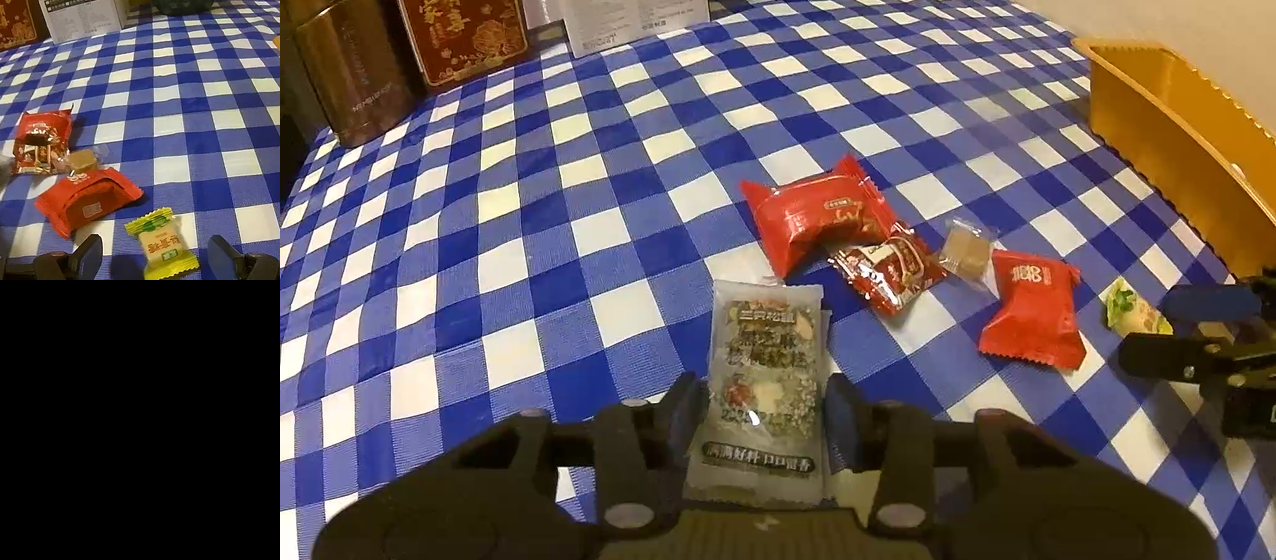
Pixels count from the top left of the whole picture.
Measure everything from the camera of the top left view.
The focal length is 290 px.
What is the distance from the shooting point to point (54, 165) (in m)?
0.24

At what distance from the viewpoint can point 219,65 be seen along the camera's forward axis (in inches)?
13.37

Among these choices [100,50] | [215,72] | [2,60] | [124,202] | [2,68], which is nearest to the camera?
[124,202]

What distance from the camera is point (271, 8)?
1.637ft

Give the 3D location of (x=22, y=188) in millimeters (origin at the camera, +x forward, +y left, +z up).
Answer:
(239, 104, -41)

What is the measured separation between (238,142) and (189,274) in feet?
0.40

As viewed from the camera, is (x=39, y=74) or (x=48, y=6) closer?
(x=39, y=74)

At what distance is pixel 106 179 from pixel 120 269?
0.06m

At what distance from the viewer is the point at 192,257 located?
158 millimetres

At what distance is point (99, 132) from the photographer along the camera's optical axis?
0.28m

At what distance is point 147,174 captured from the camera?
0.22 m

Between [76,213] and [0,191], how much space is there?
103 mm

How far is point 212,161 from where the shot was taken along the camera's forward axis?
0.730 ft

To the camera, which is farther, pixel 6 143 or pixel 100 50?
pixel 100 50

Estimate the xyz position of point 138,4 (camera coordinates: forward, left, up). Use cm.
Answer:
(59.6, 0.5, 30.2)

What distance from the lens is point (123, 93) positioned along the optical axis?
32.3 cm

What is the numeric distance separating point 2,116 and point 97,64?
0.481 ft

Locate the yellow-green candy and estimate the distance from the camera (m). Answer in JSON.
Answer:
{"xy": [163, 244], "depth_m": 0.162}
